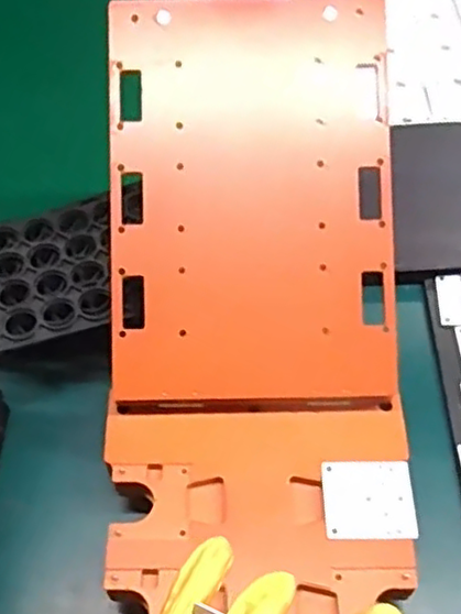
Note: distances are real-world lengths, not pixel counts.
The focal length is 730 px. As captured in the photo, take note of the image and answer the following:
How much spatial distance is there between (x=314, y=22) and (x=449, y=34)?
266 millimetres

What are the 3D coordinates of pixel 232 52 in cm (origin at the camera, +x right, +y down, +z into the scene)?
(0.1, -14.5, 44.2)

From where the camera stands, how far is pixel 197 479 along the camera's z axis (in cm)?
39.2

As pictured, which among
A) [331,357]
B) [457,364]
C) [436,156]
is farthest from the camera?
[436,156]

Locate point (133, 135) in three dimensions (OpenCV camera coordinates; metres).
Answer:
(-0.056, -0.097, 0.432)

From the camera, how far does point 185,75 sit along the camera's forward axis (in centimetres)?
43.8

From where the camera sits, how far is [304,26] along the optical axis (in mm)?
445

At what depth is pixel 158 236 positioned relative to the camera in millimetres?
421

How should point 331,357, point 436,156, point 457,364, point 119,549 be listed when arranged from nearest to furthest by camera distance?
point 119,549 → point 331,357 → point 457,364 → point 436,156

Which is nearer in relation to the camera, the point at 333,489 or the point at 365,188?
the point at 333,489

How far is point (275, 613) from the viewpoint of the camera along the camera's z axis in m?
0.24

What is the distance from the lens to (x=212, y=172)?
430 mm

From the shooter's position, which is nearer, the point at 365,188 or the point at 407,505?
the point at 407,505

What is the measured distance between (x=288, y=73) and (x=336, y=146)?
52mm

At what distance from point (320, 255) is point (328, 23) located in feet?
0.45

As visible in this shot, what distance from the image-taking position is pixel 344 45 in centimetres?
44.2

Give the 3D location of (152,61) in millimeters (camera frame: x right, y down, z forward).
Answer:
(-46, -140, 439)

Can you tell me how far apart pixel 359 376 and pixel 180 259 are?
0.397ft

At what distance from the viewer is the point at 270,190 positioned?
42.8cm

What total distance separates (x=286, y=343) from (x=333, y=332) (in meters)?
0.03

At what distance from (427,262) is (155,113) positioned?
0.21 m

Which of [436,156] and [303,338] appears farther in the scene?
[436,156]

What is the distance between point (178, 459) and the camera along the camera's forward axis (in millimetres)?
399
